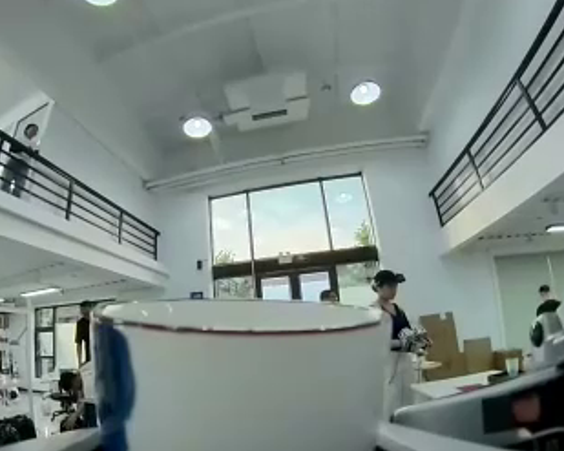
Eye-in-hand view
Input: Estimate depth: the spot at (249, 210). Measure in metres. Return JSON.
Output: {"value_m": 6.32}
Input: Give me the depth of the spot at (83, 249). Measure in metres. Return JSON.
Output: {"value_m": 3.38}
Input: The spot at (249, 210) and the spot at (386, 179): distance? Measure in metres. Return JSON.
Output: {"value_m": 3.06}
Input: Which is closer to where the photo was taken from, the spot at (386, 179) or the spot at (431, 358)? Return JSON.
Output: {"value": "spot at (431, 358)"}
